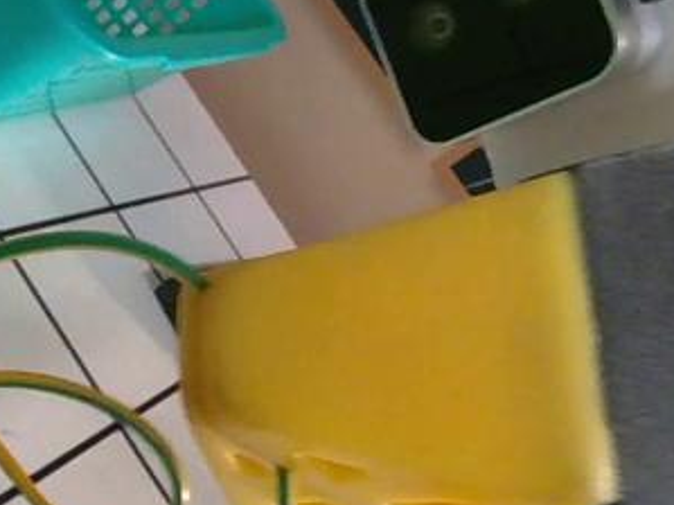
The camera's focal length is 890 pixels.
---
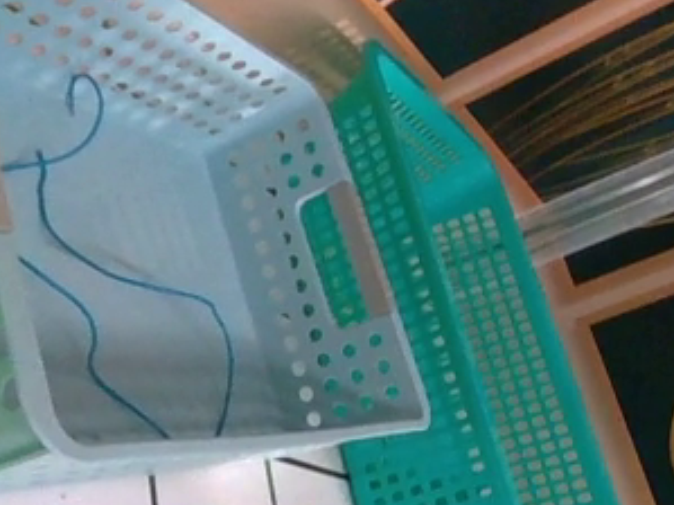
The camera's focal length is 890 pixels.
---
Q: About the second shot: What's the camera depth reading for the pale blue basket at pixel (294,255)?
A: It's about 51.2 cm away.
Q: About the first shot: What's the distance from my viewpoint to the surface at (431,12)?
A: About 16.4 cm from the camera.
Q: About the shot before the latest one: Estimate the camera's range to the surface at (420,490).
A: Its depth is about 8.4 cm.
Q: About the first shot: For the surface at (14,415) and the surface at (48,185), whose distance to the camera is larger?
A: I think the surface at (48,185).
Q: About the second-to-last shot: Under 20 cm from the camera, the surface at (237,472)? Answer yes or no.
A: yes
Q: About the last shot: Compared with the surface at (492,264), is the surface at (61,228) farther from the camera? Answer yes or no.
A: no
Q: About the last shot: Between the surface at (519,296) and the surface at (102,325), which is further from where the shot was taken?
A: It would be the surface at (519,296).
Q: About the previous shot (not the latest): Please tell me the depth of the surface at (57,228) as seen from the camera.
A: Somewhere near 42.2 cm.
